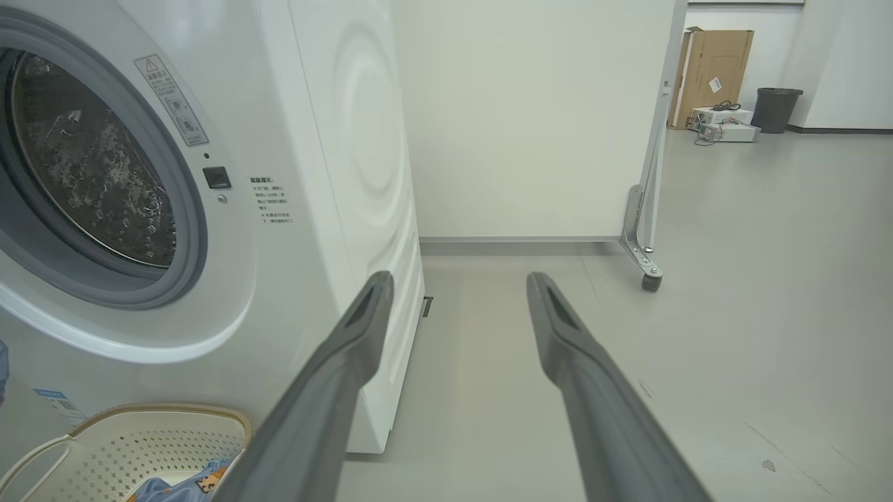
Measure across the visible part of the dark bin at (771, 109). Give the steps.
True span ≈ 25.8 cm
Edges: (756, 106), (791, 113)
Apparent span = sqrt((791 - 756)^2 + (113 - 106)^2) = 36 px
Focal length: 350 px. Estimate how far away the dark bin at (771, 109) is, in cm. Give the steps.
Depth = focal length * true span / apparent span = 350 * 25.8 / 36 = 250.8 cm
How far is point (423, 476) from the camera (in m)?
0.543
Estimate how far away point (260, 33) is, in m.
0.254
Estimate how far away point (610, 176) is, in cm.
93.6
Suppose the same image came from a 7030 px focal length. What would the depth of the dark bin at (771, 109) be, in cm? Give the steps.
Depth = focal length * true span / apparent span = 7030 * 25.8 / 36 = 5038.2 cm
